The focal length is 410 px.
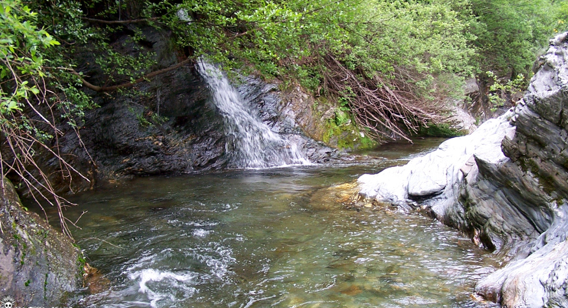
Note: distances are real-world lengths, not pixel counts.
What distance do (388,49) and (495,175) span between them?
9218 millimetres

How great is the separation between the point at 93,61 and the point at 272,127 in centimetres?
518

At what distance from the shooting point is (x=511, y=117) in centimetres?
539

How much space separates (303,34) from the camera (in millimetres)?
10401

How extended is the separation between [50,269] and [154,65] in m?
7.91

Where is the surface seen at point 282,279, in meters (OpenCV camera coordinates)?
(-0.01, 1.39, 4.49)

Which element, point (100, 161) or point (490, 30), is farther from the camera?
point (490, 30)

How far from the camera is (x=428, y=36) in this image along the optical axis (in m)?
14.8

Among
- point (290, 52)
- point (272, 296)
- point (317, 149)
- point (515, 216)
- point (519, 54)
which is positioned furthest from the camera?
point (519, 54)

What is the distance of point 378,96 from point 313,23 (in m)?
7.69

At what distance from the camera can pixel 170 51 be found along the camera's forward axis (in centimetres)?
1157

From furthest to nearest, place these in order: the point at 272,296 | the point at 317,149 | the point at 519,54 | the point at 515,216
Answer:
the point at 519,54 → the point at 317,149 → the point at 515,216 → the point at 272,296

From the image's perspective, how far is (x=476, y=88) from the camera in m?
20.4

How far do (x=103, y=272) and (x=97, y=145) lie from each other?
6105mm

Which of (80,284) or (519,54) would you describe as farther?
(519,54)

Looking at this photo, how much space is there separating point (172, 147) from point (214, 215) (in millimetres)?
4591

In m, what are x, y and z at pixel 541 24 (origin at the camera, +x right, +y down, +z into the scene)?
(12.21, -6.13, 19.00)

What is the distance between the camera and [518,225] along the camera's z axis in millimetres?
4931

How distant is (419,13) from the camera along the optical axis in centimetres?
1512

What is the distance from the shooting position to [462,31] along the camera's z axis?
18323 mm

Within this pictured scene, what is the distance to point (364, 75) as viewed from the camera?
15.1 metres

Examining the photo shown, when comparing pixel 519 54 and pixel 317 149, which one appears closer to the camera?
pixel 317 149

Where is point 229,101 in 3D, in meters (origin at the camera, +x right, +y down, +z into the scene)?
(-1.64, -1.60, 12.35)
